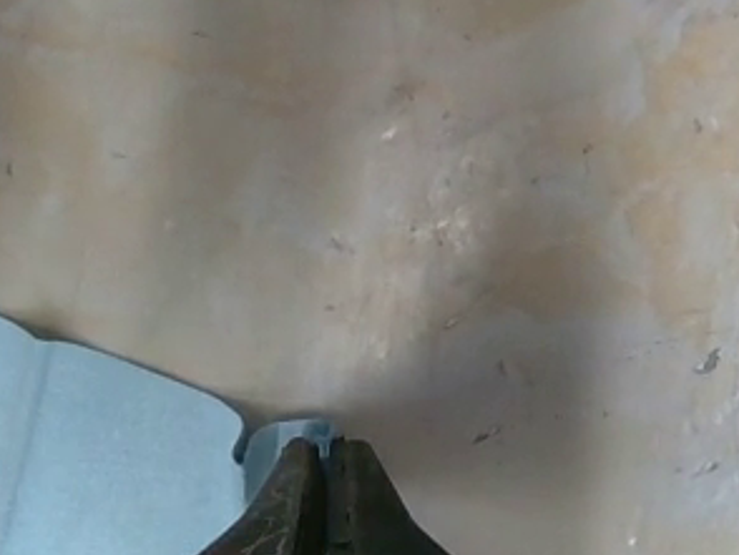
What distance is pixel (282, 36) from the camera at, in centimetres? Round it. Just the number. 15
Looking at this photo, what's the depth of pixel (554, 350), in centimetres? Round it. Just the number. 14
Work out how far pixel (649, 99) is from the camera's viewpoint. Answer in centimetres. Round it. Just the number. 13
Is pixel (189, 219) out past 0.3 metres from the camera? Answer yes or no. No
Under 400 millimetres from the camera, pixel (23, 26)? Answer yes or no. Yes
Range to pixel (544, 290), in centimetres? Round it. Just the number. 14
